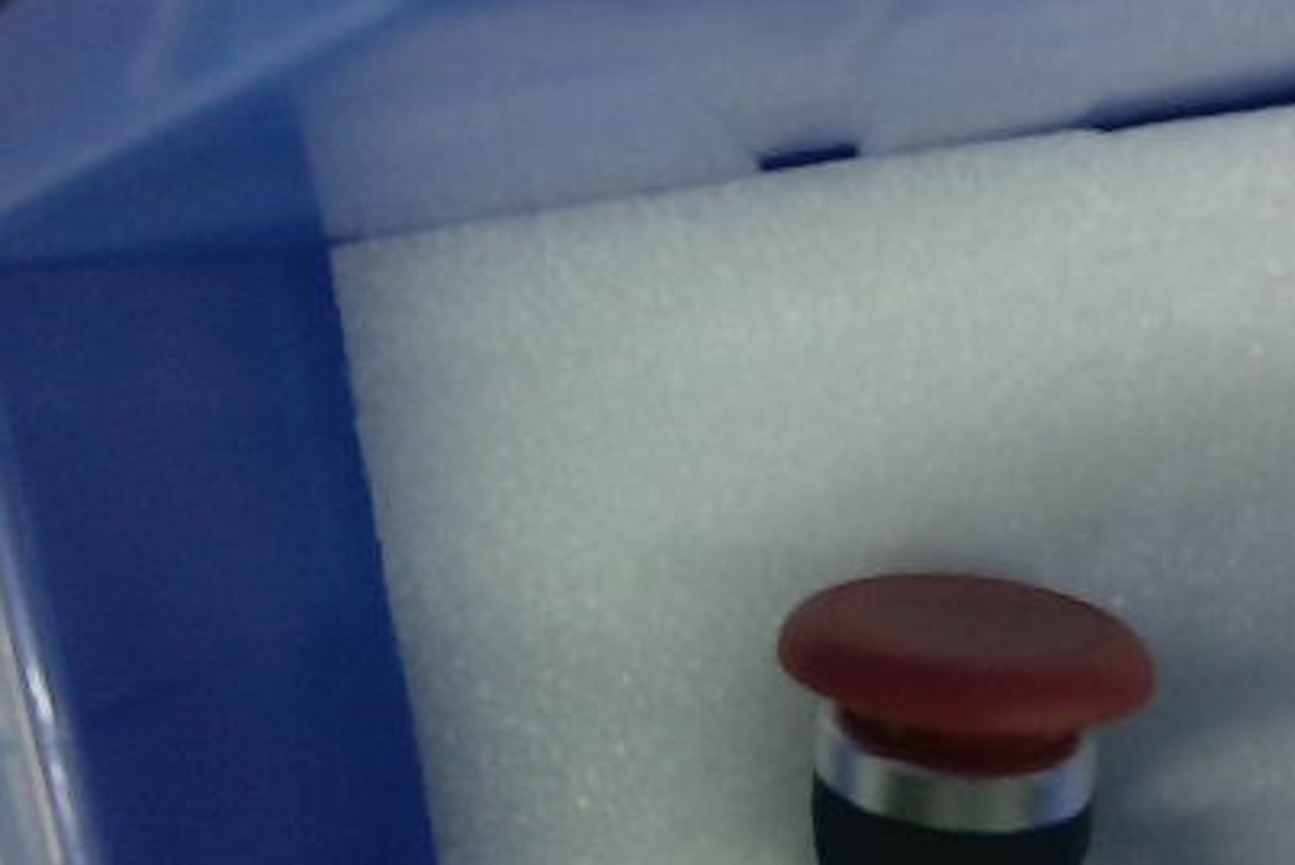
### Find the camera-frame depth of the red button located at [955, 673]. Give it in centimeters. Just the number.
14.0

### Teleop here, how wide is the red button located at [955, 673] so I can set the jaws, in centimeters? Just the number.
3.5

